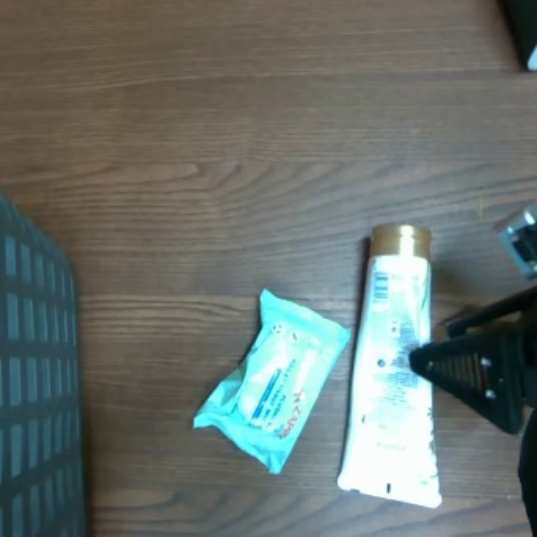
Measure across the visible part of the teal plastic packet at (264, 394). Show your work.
Actual span: about 12.3 cm
Opposite edges: (237, 445), (310, 310)
Span in the image = sqrt((310 - 237)^2 + (445 - 310)^2) = 153 px
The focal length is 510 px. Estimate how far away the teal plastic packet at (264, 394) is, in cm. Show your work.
Distance from the camera = focal length * actual span / span in the image = 510 * 12.3 / 153 = 41.0 cm
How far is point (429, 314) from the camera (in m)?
0.402
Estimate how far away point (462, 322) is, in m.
0.393
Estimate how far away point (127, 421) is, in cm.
43.3
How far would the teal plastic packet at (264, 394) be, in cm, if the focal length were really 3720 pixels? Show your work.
Distance from the camera = focal length * actual span / span in the image = 3720 * 12.3 / 153 = 299.1 cm
